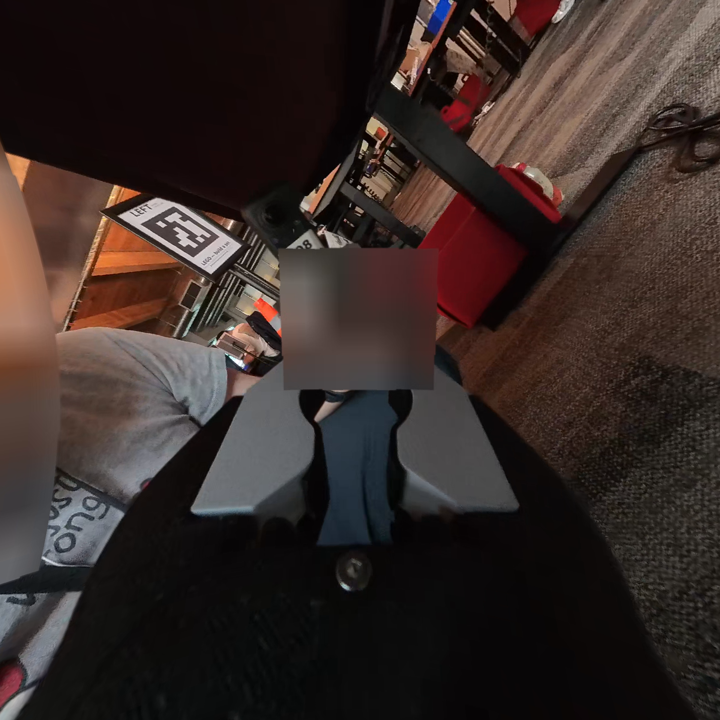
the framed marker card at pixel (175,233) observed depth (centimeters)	88.2
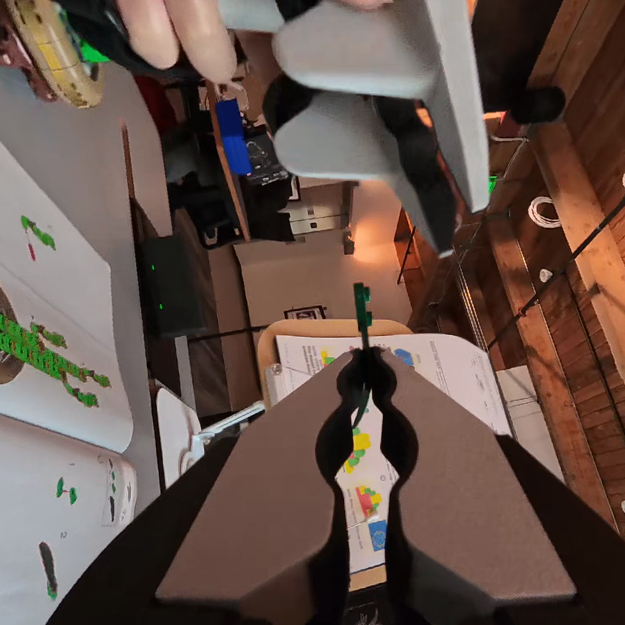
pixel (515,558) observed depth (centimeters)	5.9
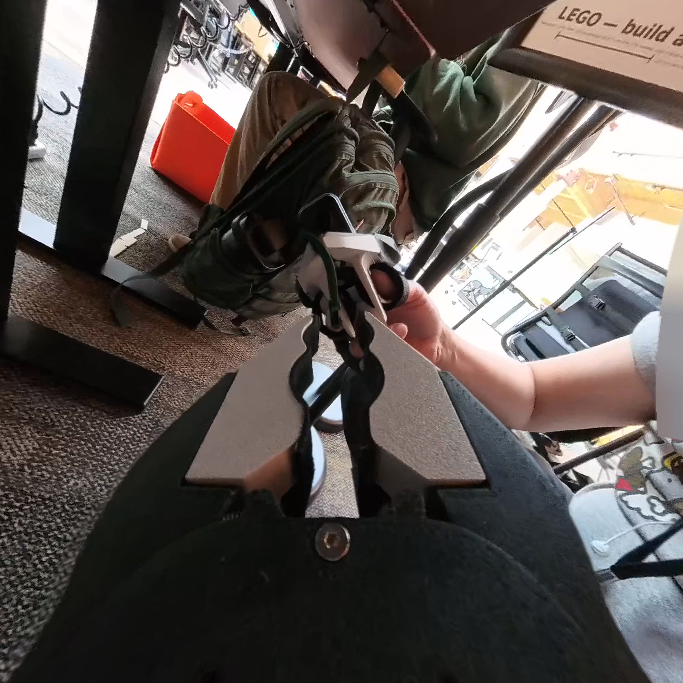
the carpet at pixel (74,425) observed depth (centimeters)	44.6
